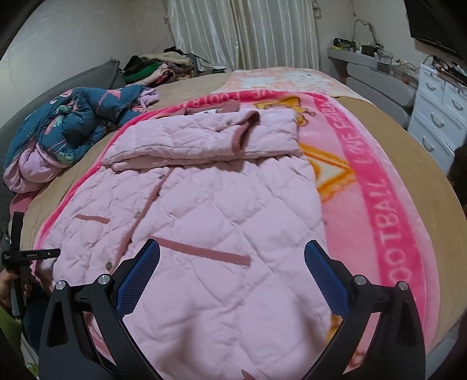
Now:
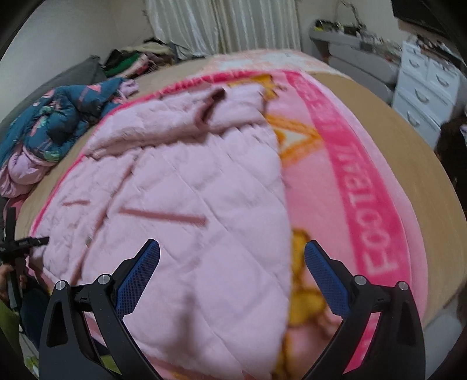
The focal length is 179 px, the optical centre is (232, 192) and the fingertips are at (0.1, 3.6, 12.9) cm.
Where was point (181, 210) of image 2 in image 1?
[221, 246]
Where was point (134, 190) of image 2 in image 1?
[163, 216]
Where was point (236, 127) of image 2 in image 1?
[273, 156]
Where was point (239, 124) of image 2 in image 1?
[277, 154]
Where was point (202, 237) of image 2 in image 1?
[245, 277]
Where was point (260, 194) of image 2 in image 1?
[305, 235]
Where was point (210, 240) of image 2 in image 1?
[255, 282]
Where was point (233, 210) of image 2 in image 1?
[278, 250]
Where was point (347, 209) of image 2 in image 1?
[378, 248]
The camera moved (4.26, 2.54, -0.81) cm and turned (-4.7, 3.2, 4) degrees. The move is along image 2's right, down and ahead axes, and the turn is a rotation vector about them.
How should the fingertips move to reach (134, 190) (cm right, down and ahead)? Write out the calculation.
In image 1: (163, 216)
Lens distortion: too large to triangulate
Depth by eye ≈ 25.9 cm
Right of the camera ≈ -15.9 cm
Down from the camera ≈ -0.3 cm
Offset = (right, down, depth) - fingertips = (-15.9, -0.3, 25.9) - (0.1, 3.6, 12.9) = (-16.0, -3.9, 13.0) cm
Between the fingers? no
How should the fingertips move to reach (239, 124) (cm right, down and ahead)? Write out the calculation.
In image 1: (277, 154)
Lens distortion: small
Corrected for the turn = (277, 154) rotated by (4.7, -3.2, -4) degrees = (264, 136)
Parallax in x = 264 - 239 = 25 px
Pixels from centre = 264 - 232 = 32 px
Depth = (focal length * move right - pixels from centre * move ahead) / parallax = (179 * 4.26 - 32 * (-0.81)) / 25 = (762.54 - (-25.92)) / 25 = 788.46 / 25 = 31.5 cm
Right of the camera ≈ 1.4 cm
Down from the camera ≈ -12.5 cm
Offset = (right, down, depth) - fingertips = (1.4, -12.5, 31.5) - (0.1, 3.6, 12.9) = (1.3, -16.1, 18.6) cm
Between the fingers? no
